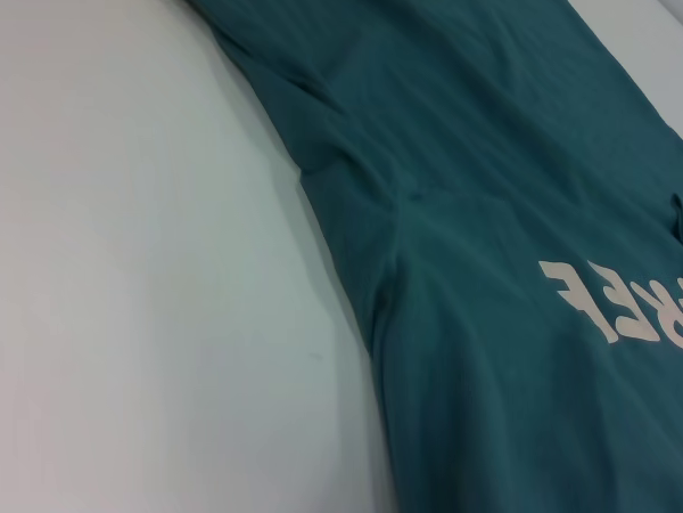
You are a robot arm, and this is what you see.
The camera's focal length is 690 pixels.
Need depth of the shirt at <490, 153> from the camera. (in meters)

0.43 metres.

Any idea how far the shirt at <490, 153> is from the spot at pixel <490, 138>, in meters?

0.02 metres.

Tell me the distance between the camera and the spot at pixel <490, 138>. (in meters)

0.45 metres.

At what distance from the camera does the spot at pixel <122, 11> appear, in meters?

0.35 metres.

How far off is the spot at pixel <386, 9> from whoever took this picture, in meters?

0.51 metres.

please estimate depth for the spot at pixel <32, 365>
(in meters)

0.21 metres.

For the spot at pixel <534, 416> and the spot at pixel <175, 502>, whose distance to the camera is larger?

The spot at pixel <534, 416>.

